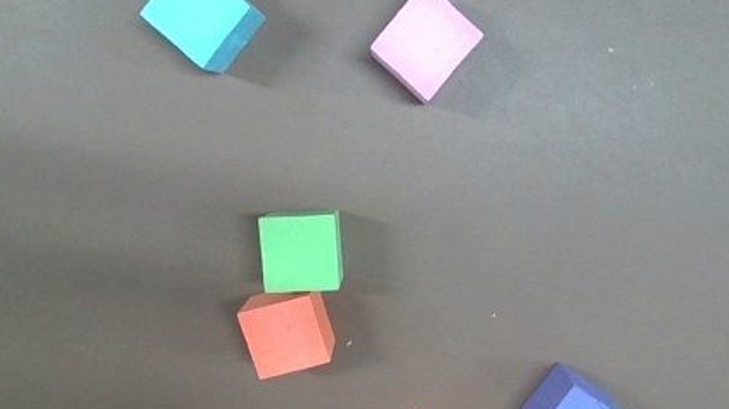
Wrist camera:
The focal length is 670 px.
Which way the light blue block near (x=199, y=14) moves to reach the pink block near (x=426, y=40), left or right in the image: right.
Relative to the pink block near (x=426, y=40), the green block near (x=300, y=243) is on the left in the image.
For the pink block near (x=426, y=40) versus the green block near (x=300, y=243) in the camera frame, the vertical direction is up.
the on-screen vertical direction for getting the green block near (x=300, y=243) to the light blue block near (x=199, y=14) is up
